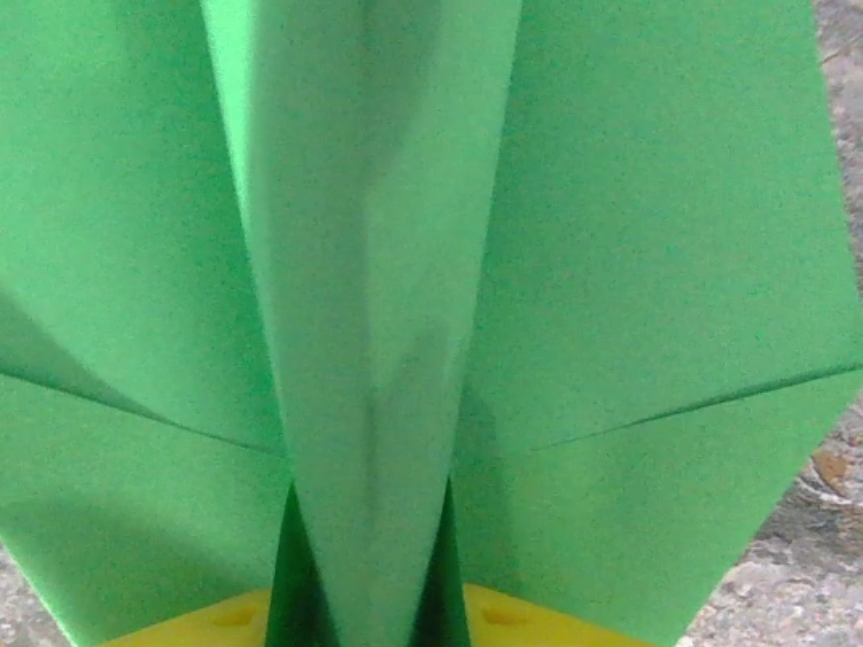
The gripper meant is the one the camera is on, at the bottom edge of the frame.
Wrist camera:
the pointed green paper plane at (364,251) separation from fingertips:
56 mm.
